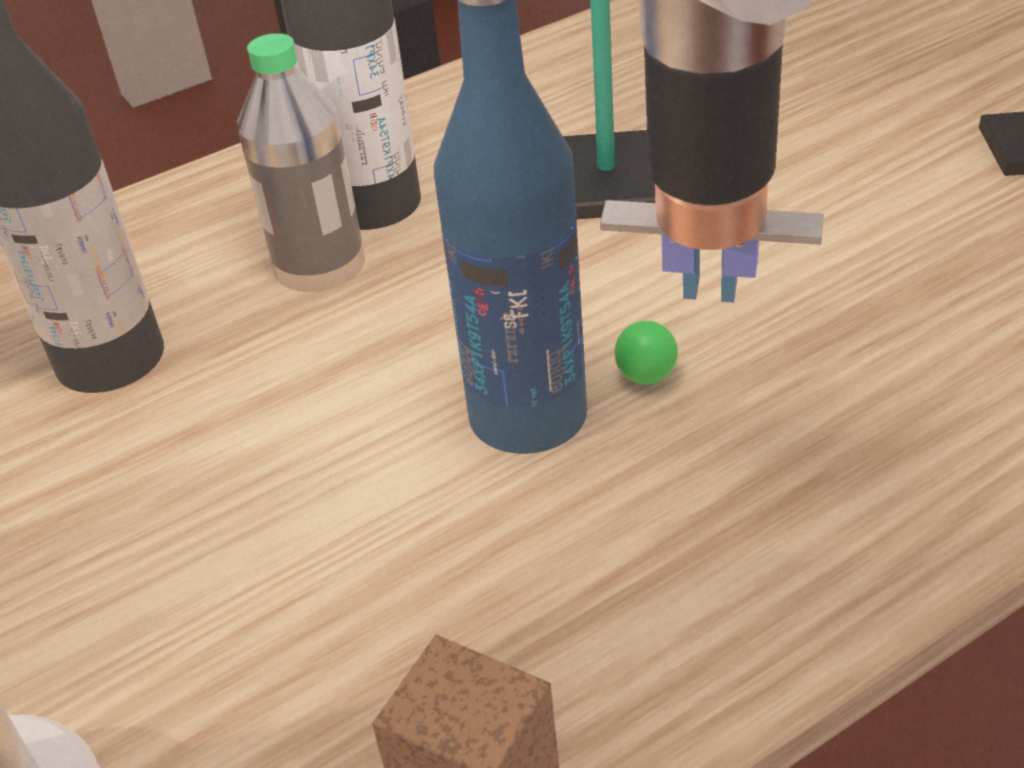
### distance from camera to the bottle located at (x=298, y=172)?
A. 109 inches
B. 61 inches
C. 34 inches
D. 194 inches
C

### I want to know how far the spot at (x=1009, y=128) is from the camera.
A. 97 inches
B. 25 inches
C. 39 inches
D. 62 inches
C

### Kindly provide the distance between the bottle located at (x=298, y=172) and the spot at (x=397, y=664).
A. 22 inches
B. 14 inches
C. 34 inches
B

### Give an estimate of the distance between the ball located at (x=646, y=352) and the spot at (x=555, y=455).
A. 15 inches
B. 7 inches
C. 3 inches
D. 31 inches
C

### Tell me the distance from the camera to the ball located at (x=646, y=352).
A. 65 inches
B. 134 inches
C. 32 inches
C

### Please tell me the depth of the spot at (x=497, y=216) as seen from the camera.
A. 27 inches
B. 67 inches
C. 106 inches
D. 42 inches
A

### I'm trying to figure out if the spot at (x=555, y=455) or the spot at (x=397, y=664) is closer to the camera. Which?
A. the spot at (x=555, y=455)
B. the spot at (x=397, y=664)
B

